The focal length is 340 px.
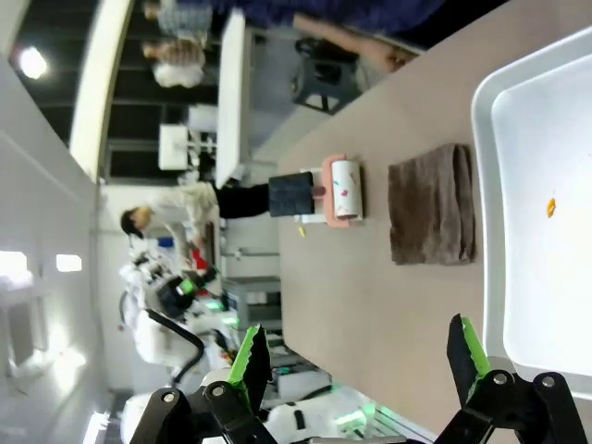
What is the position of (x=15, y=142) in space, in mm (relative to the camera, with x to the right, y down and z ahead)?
(-2304, -747, 2072)

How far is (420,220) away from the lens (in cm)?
46.2

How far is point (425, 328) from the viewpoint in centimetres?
45.8

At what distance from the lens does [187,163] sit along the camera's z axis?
4.746 meters

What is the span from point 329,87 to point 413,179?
5.682 feet

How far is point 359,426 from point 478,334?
23.02 inches

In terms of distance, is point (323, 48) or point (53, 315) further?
point (53, 315)

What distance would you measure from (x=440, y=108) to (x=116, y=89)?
684.8 centimetres

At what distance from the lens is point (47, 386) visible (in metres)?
2.446

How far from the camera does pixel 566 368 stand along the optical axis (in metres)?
0.240

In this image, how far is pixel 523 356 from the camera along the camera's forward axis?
0.984 feet

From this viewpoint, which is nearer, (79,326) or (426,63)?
(426,63)

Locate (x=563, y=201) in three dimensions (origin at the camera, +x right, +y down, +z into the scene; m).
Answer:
(0.278, -0.032, 0.263)

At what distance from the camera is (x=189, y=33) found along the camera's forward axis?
3.766 metres

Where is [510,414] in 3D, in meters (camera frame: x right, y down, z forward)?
(0.064, 0.054, 0.074)

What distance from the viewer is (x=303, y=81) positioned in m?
1.956

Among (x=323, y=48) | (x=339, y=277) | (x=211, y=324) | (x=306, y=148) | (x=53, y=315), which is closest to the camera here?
(x=339, y=277)

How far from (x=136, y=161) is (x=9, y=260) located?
4150 mm

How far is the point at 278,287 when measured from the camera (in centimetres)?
231.3

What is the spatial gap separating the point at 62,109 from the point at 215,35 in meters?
3.123

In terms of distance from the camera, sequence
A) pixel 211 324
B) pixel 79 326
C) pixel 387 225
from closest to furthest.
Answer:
pixel 387 225, pixel 211 324, pixel 79 326

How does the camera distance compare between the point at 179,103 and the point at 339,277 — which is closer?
the point at 339,277

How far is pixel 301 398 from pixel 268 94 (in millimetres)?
3023
